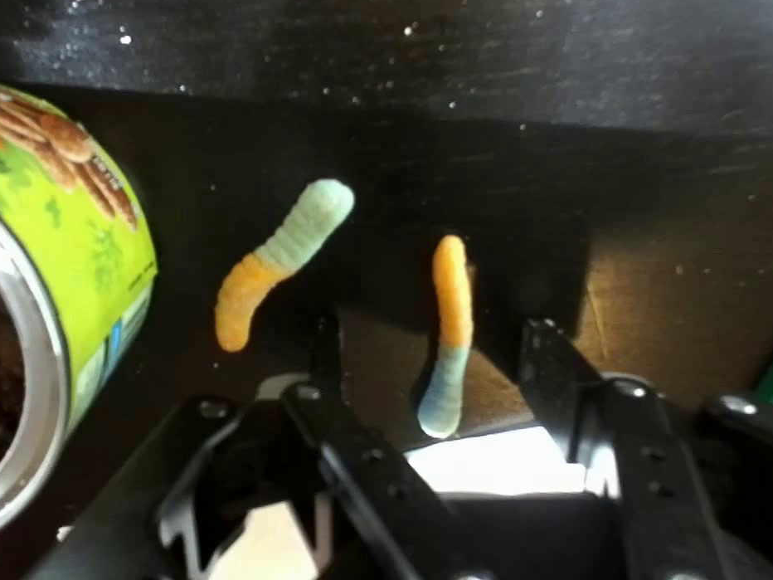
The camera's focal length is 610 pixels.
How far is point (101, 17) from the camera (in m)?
0.138
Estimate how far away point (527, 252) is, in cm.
15.8
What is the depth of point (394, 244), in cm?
15.7
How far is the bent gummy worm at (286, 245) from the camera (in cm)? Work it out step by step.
True size ≈ 5.0 cm
Edges: (216, 335), (337, 181)
Apparent size = √((337 - 216)² + (335 - 181)²) = 196 px
Distance from the camera = focal length × true size / apparent size = 610 × 5.0 / 196 = 15.6 cm
